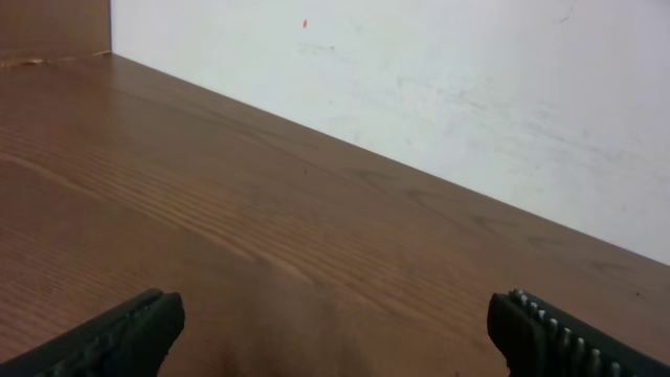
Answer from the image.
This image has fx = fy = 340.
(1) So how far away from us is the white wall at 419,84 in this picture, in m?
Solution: 0.548
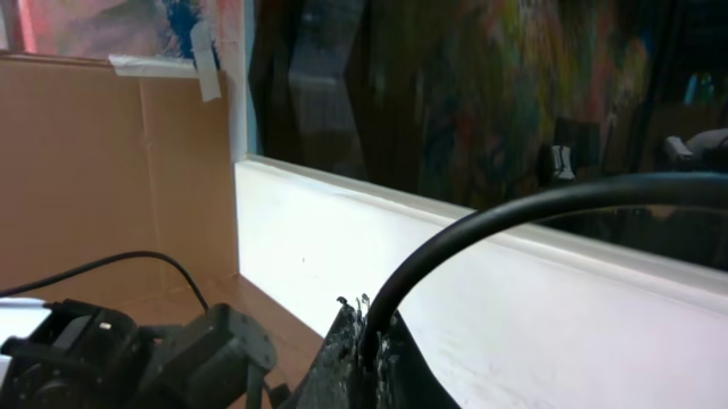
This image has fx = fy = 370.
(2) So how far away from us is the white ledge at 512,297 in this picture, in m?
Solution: 0.515
